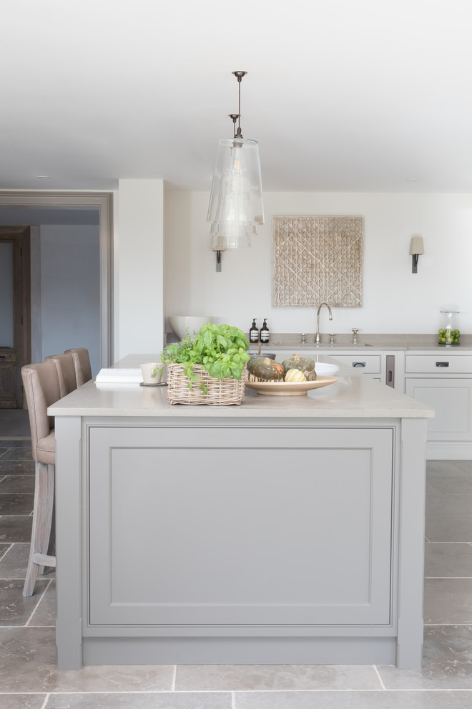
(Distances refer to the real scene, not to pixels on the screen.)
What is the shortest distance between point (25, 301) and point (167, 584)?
7062mm

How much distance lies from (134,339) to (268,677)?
374cm

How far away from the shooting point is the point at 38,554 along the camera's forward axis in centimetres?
289

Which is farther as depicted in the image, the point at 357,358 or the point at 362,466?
the point at 357,358

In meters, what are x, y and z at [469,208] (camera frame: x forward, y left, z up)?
(6.24, -2.13, 1.34)

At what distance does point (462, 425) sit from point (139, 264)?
301 centimetres

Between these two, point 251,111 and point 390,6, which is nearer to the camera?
point 390,6

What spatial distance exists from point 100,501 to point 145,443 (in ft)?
0.81

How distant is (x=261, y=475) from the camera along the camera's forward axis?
7.65ft

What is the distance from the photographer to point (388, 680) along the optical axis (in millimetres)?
2268

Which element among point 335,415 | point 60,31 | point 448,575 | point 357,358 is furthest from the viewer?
point 357,358

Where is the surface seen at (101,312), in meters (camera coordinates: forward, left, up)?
(6.09, 1.20, 0.37)

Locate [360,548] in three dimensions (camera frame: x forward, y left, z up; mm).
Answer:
(2340, -427, -664)

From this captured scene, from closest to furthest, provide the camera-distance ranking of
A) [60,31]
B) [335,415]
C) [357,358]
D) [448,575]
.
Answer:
[335,415] → [60,31] → [448,575] → [357,358]

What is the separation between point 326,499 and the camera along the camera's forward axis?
7.67 ft

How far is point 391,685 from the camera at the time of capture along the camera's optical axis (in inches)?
88.2

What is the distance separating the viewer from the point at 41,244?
28.7 ft

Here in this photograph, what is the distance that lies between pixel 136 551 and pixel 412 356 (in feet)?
12.7

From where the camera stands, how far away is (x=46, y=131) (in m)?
4.11

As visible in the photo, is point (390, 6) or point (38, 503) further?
point (38, 503)

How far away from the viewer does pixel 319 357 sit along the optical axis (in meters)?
4.43

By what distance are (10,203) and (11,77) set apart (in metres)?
3.00

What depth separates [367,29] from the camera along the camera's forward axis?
2.62 metres
